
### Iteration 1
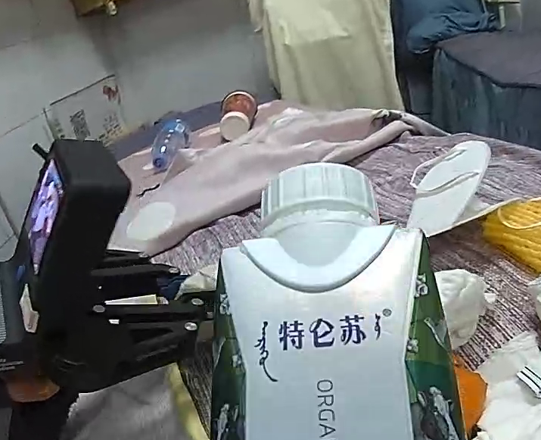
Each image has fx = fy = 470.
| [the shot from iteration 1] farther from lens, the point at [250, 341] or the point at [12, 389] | the point at [12, 389] |
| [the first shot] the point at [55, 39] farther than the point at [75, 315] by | 1476 mm |

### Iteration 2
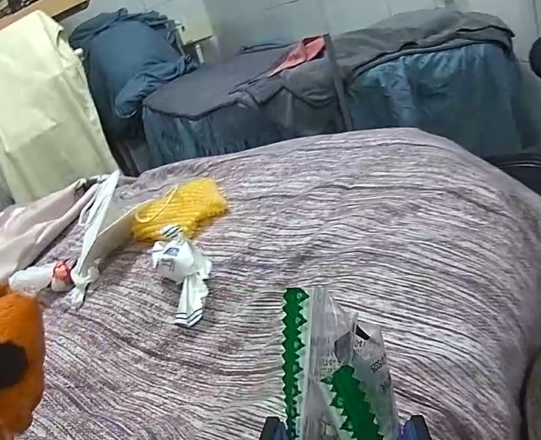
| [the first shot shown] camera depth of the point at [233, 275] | 97 mm |

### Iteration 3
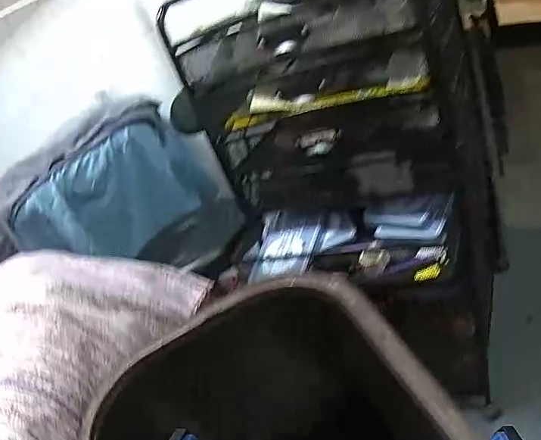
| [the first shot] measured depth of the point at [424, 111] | 2147 mm |
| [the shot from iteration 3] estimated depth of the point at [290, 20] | 538 mm |

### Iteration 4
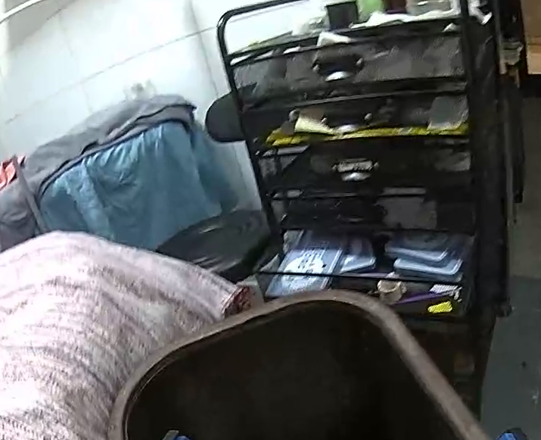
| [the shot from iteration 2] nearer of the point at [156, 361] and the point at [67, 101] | the point at [156, 361] |
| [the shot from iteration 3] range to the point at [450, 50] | 585 mm |
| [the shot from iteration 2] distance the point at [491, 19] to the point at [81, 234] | 1061 mm |
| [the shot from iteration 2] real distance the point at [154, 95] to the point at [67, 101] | 596 mm |
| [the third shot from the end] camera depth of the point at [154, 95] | 2123 mm |
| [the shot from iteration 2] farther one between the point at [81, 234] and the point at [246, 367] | the point at [81, 234] |
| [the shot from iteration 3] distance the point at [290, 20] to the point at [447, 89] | 208 mm |
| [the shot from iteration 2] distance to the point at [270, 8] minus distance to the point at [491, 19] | 1188 mm |
